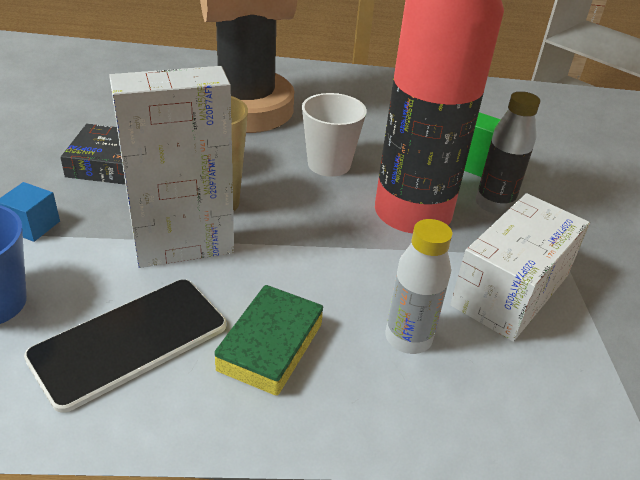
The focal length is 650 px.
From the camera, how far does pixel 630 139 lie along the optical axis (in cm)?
89.2

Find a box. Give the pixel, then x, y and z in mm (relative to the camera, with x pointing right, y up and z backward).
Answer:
(176, 161), at (-125, 68, -568)

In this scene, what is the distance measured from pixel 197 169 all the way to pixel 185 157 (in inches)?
0.67

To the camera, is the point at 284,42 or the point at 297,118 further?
the point at 284,42

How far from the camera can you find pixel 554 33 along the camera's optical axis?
1682 millimetres

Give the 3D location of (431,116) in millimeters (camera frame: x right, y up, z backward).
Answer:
(104, 116, -611)

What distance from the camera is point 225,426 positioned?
0.501 metres

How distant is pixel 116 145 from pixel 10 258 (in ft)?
0.807

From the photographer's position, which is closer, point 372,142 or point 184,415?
point 184,415

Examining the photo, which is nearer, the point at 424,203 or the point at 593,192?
the point at 424,203

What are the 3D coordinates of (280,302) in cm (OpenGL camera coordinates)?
(-3.5, -5.5, -57.3)

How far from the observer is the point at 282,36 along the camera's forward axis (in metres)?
3.202

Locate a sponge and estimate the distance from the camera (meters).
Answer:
[269, 339], 0.539 meters

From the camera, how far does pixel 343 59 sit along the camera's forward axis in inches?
119.90

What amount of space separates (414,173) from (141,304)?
292mm

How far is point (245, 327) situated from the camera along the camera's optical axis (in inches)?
21.55

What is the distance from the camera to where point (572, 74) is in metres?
2.386

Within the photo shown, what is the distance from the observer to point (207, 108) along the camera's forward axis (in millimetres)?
545

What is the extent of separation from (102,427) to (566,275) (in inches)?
17.91
